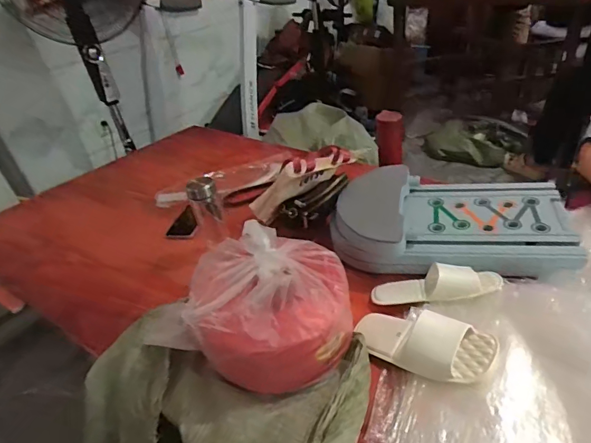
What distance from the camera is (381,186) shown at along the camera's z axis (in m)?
0.96

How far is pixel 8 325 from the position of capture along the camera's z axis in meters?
1.49

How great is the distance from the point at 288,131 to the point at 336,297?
1174mm

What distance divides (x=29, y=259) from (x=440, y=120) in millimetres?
2266

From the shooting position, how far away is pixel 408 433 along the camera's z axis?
1.832 ft

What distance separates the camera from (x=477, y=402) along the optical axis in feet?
1.84

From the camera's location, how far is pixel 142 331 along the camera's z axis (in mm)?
770

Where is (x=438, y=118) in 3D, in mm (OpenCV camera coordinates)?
(902, -641, 2590)

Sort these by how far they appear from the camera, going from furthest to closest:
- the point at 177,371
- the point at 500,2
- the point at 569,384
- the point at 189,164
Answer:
the point at 500,2
the point at 189,164
the point at 177,371
the point at 569,384

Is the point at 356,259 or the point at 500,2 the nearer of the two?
the point at 356,259

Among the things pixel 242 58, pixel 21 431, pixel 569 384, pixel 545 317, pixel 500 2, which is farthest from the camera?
pixel 500 2

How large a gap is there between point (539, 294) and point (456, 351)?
0.18 metres

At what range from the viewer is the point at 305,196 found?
1.03 meters

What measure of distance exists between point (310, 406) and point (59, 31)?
178.3 centimetres

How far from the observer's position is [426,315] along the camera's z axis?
638 millimetres

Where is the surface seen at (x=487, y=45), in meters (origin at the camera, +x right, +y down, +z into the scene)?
(1.170, -1.066, 2.492)

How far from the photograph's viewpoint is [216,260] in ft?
2.53

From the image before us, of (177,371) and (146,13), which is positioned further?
(146,13)

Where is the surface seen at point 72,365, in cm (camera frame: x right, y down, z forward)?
(-70.8, 46.5, 140.2)

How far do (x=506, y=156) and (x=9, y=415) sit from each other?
217.7 centimetres

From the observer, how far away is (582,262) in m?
0.74

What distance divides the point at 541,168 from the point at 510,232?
1337mm

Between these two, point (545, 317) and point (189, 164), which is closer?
point (545, 317)
